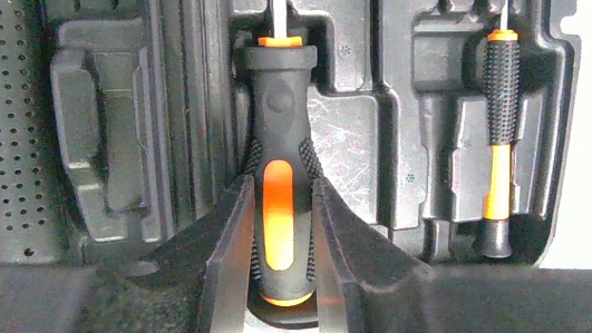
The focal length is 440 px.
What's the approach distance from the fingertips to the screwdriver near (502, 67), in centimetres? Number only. 4.5
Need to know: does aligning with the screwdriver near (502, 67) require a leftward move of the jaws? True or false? false
